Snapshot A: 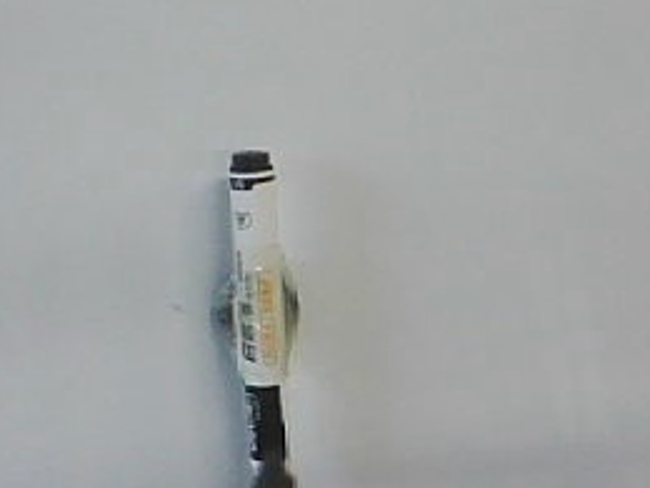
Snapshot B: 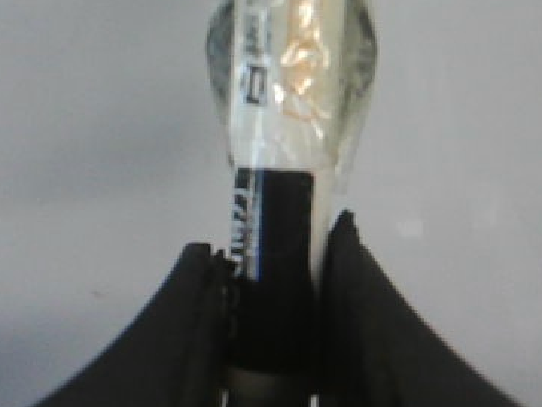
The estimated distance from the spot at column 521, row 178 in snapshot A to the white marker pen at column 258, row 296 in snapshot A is 10.3 cm.
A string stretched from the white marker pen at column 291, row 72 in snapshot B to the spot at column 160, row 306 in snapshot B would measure 3.8 cm.
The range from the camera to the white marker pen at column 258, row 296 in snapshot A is 41.2 cm.
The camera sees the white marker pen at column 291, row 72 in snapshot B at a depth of 10.6 cm.
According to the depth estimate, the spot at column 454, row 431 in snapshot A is 45.9 cm from the camera.
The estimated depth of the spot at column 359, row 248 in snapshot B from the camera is 11.5 cm.
